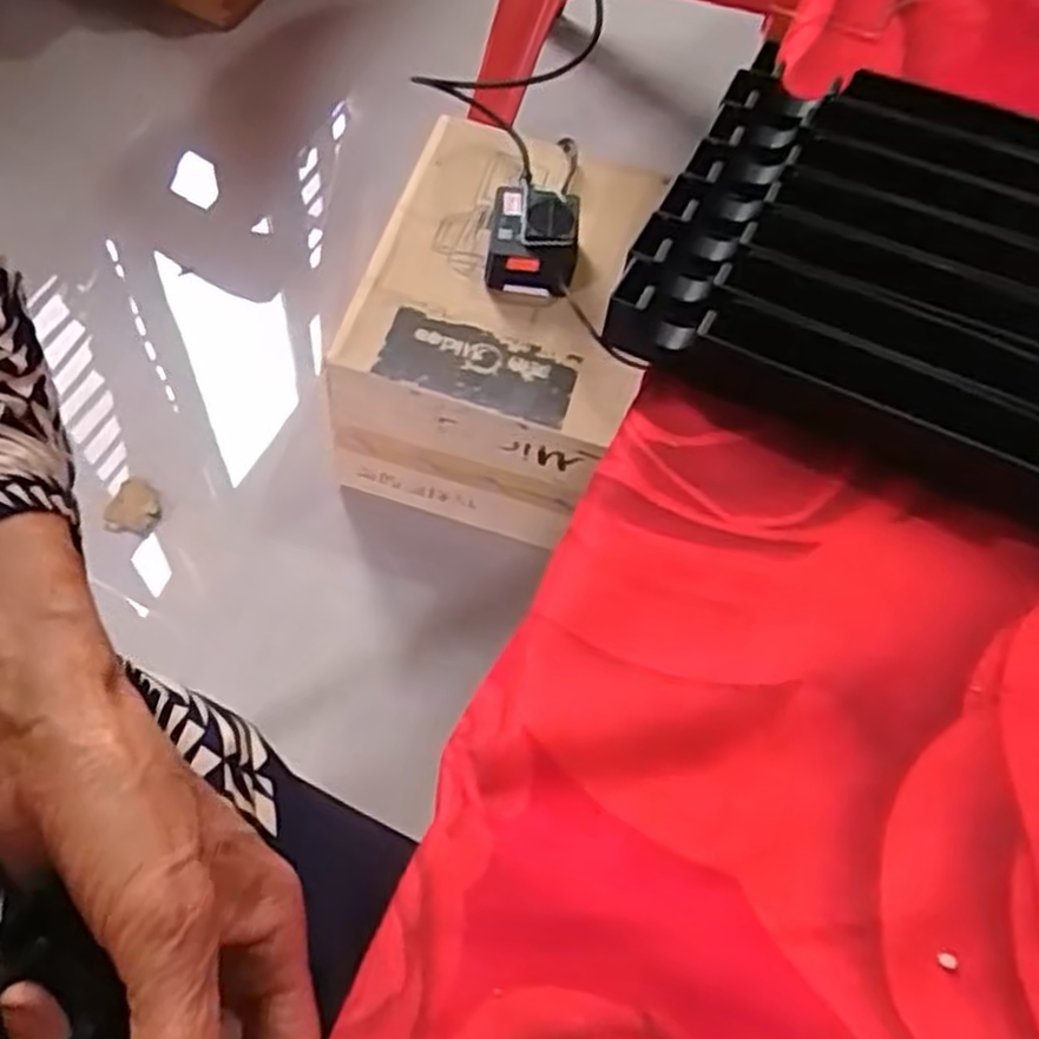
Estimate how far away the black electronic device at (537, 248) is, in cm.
78.8
